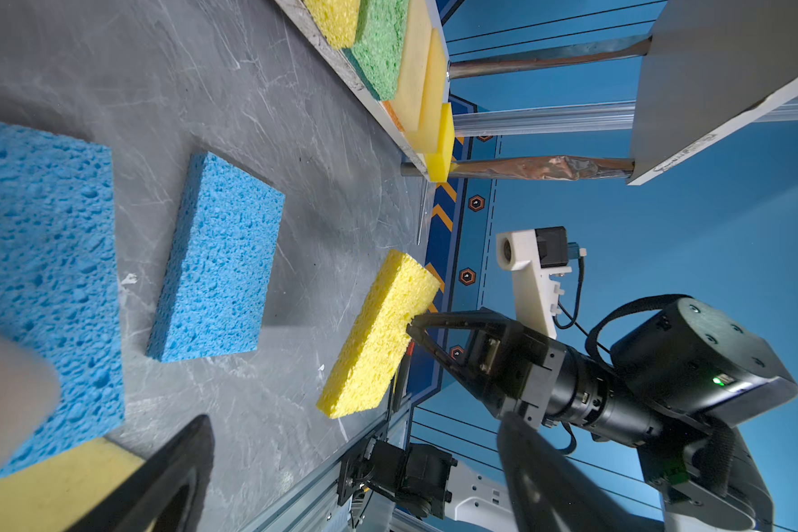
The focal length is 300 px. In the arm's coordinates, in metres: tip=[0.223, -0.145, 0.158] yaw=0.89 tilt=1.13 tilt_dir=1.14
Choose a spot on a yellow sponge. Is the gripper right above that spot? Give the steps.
Yellow sponge: at (377, 339)
Where the gripper would land: (96, 333)
Offset right in the picture ≈ 0.124 m
Offset up in the picture ≈ -0.037 m
Picture right, in the arm's axes = (cos(yaw), sin(yaw)) = (cos(0.89), sin(0.89)) = (0.629, 0.777)
Picture up, in the arm's axes = (-sin(yaw), cos(yaw)) = (-0.777, 0.629)
Move = offset right · picture right + offset up · picture up = 0.124 · (0.629, 0.777) + (-0.037) · (-0.777, 0.629) = (0.107, 0.073) m
Goal = tip + move = (0.223, -0.145) + (0.107, 0.073) = (0.330, -0.072) m
Distance to move = √(0.107² + 0.073²) = 0.130 m
Lined up (within 0.02 m)? 0.130 ≥ 0.02, so no
